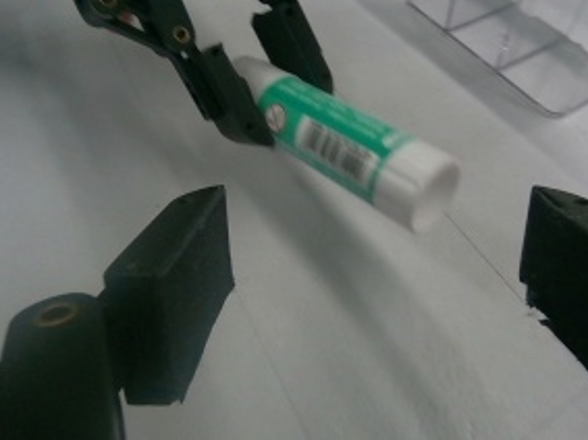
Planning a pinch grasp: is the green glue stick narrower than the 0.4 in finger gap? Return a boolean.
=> false
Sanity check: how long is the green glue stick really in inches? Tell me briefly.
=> close to 2.9 in
